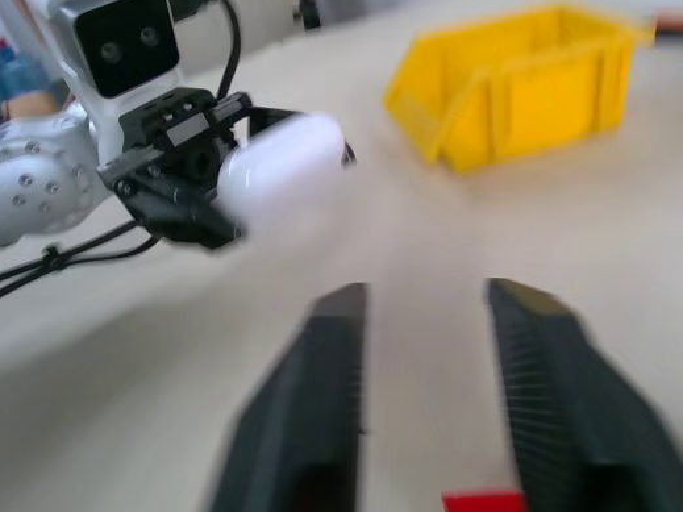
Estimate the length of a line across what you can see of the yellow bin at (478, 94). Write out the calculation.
Real size ~ 20.3 cm
Edge pixels: (392, 115), (631, 59)
Apparent size = sqrt((631 - 392)**2 + (115 - 59)**2) = 245 px
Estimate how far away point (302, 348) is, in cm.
7.4
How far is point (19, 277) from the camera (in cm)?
38.6
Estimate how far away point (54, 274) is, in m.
0.385
